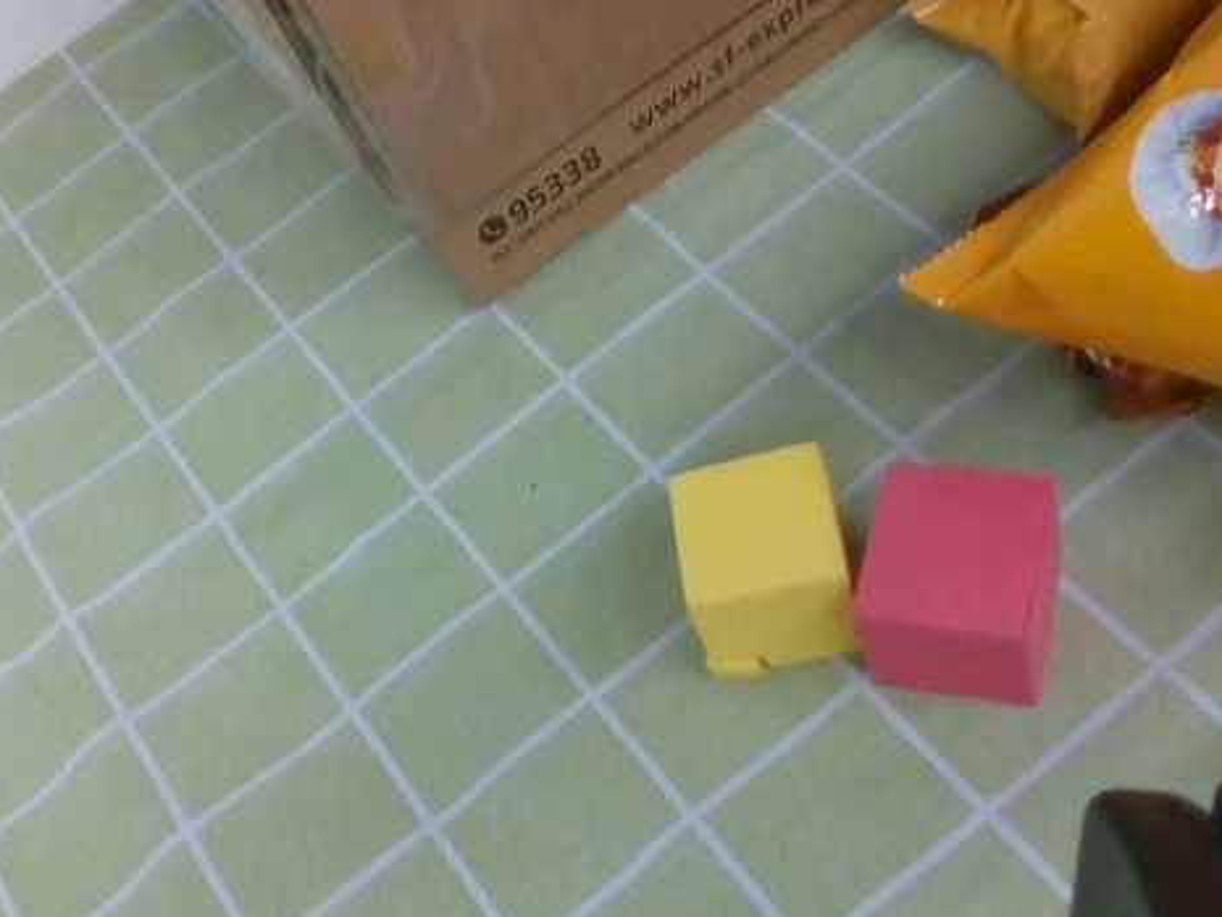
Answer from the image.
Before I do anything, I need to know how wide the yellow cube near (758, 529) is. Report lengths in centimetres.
4
